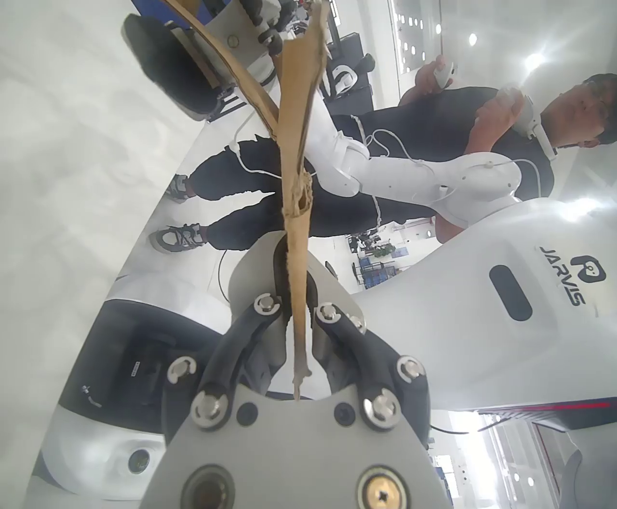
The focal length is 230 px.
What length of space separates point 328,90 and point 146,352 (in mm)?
3252

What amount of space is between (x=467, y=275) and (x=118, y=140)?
1.685 ft

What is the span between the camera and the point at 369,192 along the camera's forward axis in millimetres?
547

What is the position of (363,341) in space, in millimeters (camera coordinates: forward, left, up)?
(79, -22, -30)

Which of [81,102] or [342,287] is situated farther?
[81,102]

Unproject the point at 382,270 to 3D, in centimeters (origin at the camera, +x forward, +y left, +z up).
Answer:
(556.6, -200.0, -37.9)

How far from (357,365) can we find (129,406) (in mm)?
750

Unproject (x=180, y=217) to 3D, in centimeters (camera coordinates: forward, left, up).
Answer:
(126.6, 65.8, 21.0)

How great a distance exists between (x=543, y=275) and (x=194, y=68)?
381 millimetres

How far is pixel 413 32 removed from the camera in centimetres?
467.5

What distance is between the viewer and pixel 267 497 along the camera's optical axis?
0.147 ft

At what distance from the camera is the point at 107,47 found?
0.313m

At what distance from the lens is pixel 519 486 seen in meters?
3.132

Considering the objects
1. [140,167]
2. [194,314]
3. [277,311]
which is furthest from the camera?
[194,314]

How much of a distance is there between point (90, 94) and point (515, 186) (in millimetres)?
666

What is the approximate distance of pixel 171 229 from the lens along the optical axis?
3.688ft

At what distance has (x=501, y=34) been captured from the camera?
357.7cm

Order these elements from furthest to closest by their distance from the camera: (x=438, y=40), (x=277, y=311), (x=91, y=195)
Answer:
1. (x=438, y=40)
2. (x=91, y=195)
3. (x=277, y=311)

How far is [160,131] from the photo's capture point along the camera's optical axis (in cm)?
38.8

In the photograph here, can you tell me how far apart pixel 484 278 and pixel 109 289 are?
0.454m

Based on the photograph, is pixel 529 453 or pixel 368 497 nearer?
pixel 368 497

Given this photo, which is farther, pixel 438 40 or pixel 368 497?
pixel 438 40

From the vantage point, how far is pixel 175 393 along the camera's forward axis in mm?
63
